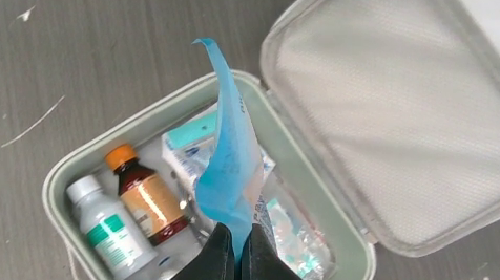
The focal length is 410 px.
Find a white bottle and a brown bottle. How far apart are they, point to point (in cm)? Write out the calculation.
White bottle: pixel (111, 232), depth ≈ 37.0 cm
Brown bottle: pixel (144, 193), depth ≈ 38.7 cm
Difference across the image ≈ 4.3 cm
Depth difference = 38.7 - 37.0 = 1.7 cm
Total distance = √(difference across the image² + depth difference²) = √(4.3² + 1.7²) = 4.6 cm
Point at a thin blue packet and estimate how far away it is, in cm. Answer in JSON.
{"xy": [228, 187], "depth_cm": 12.2}
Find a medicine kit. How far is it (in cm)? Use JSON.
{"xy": [417, 103], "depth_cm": 35.1}
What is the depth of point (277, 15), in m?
0.511
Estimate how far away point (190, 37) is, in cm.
47.7
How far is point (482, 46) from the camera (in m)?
0.325
